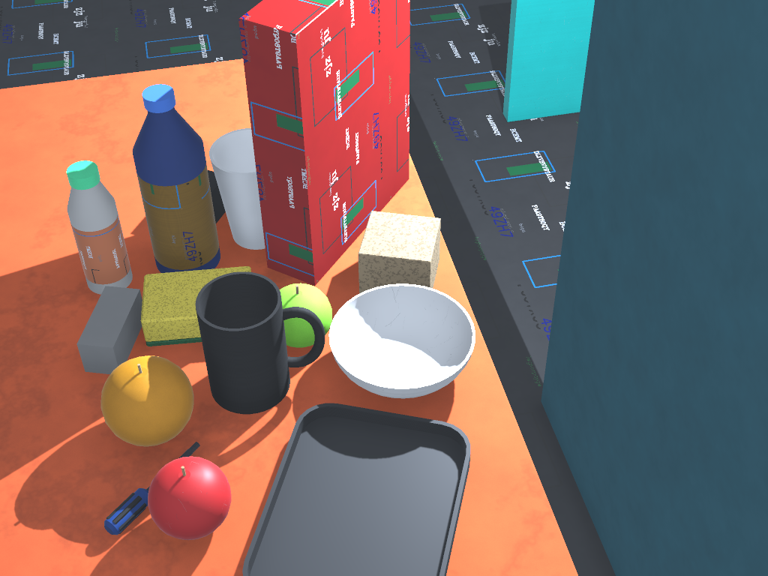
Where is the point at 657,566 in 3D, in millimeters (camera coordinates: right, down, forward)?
(419, 427, 1650)

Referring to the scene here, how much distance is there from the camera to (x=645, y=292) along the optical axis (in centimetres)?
152.6

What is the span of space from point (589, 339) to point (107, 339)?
3.210ft

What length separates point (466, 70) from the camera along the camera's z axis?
3.027m

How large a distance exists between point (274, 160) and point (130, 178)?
11.80 inches

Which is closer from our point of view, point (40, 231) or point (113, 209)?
point (113, 209)

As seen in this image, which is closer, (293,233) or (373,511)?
(373,511)

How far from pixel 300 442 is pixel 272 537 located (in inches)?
4.02

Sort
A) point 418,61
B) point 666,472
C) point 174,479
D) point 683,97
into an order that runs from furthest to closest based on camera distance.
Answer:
point 418,61 → point 666,472 → point 683,97 → point 174,479

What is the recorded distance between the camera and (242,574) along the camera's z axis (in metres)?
0.886

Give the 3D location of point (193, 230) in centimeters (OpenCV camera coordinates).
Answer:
(-19.5, -5.9, 110.5)

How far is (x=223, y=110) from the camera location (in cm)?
137.7

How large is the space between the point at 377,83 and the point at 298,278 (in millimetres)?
220

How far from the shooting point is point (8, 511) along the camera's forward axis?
0.934 m

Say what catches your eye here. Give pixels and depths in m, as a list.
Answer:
- screwdriver (133, 505): 0.916 m
- bowl (402, 340): 1.071 m

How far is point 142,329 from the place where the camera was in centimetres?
109.3

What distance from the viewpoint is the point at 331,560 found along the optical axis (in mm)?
890

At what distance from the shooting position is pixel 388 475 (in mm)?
952
